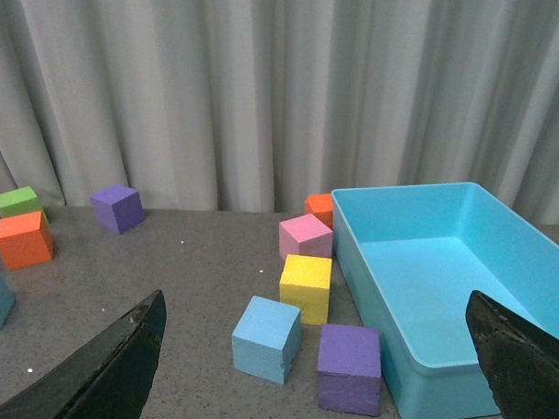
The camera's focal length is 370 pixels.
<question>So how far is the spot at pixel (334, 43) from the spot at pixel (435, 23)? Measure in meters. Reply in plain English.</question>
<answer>The vector from the spot at pixel (334, 43) to the spot at pixel (435, 23) has a length of 0.156 meters.</answer>
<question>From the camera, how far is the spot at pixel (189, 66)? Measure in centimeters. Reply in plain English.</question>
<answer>From where the picture was taken, the spot at pixel (189, 66) is about 58.6 centimeters away.</answer>
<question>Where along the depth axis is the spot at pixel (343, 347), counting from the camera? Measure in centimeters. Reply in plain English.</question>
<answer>The estimated depth of the spot at pixel (343, 347) from the camera is 35.2 centimeters.</answer>
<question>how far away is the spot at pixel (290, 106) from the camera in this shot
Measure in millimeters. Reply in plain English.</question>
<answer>In this image, the depth of the spot at pixel (290, 106) is roughly 656 millimeters.</answer>
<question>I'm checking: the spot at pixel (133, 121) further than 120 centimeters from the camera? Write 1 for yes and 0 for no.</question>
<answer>0</answer>
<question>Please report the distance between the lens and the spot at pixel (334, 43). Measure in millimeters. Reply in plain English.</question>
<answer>The spot at pixel (334, 43) appears at a camera distance of 573 millimeters.</answer>
